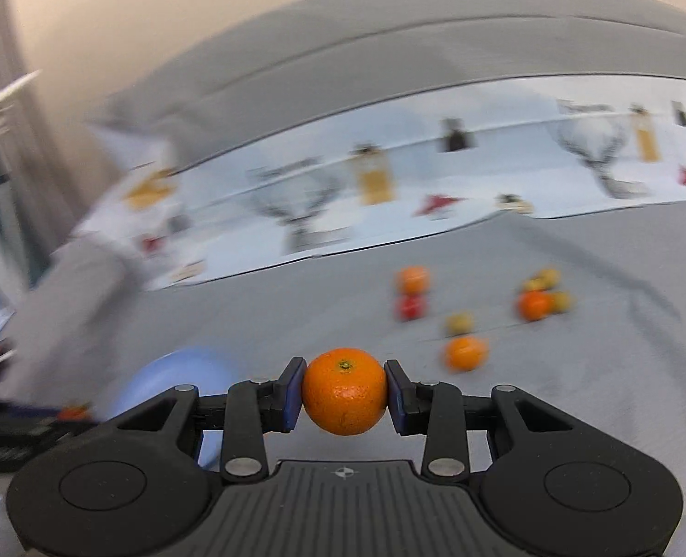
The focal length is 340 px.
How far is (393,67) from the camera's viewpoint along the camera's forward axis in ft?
1.70

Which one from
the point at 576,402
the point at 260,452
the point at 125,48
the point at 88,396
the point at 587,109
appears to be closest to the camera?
the point at 260,452

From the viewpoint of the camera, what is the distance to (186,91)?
1.861ft

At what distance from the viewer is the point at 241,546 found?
36 mm

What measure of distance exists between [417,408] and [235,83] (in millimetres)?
657

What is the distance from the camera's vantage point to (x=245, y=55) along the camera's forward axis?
53.1 centimetres

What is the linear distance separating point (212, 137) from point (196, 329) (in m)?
0.37

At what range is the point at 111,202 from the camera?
0.57 meters

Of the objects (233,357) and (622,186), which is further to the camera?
(622,186)

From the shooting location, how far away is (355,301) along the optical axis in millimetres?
453

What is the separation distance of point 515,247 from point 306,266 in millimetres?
318

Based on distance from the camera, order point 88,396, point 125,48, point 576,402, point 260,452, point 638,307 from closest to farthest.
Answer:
point 260,452
point 576,402
point 638,307
point 88,396
point 125,48

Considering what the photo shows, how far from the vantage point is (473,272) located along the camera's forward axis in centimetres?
43.1

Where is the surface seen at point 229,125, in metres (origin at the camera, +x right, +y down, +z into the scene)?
(-0.217, -0.295, 0.592)

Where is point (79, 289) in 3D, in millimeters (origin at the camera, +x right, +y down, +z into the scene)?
(-425, 15, 438)

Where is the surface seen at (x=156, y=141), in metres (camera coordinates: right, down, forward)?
(-0.377, -0.279, 0.586)

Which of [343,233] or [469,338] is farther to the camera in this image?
[343,233]

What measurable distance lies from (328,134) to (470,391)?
49.1cm

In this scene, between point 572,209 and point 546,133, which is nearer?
point 572,209

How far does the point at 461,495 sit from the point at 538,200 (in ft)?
1.96

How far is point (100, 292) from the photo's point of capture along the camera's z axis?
1.523 feet

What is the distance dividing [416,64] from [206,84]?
398mm

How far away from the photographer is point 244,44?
1.716 feet
